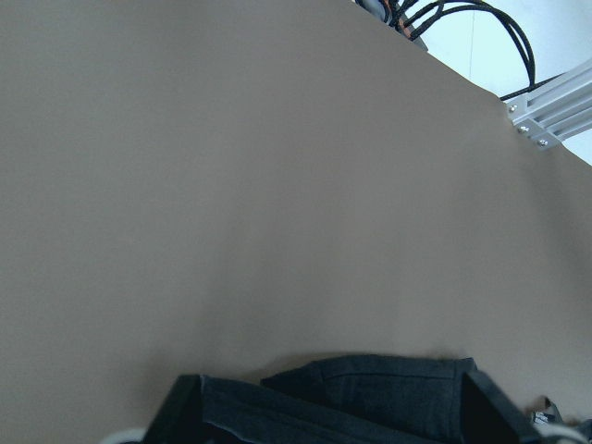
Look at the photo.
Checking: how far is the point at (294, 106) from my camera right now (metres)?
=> Approx. 0.338 m.
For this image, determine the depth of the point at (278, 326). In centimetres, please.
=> Approx. 27.4 cm.
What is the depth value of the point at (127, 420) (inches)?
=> Approx. 8.6 in.
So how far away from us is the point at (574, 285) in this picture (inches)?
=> Approx. 17.8 in.
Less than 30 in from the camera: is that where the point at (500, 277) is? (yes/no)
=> Yes.
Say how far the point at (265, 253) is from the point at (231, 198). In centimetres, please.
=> Approx. 4.3 cm.
